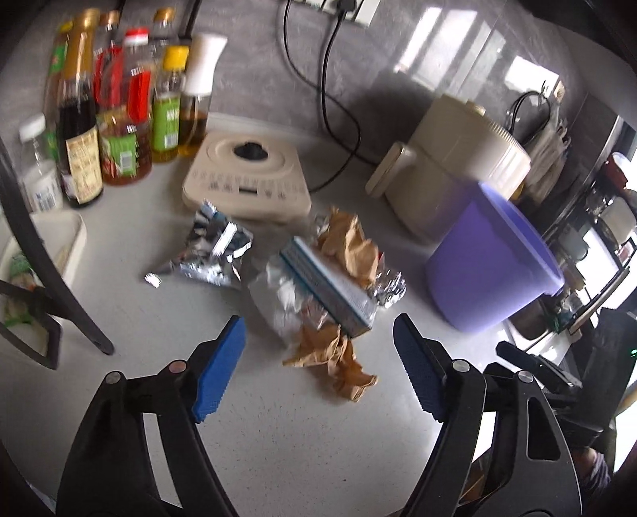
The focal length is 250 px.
Comparing how far the spot at (403, 133) and the spot at (402, 68) are from the camera, the farther is the spot at (403, 133).
As the crow flies, the spot at (402, 68) to the spot at (334, 168) is 263 millimeters.
Of the spot at (296, 445) and the spot at (354, 353), the camera is closer to the spot at (296, 445).
The distance from the camera to the spot at (334, 168) comes out to 487 millimeters.
The estimated depth of the spot at (210, 437) from the camera is 132 millimeters.
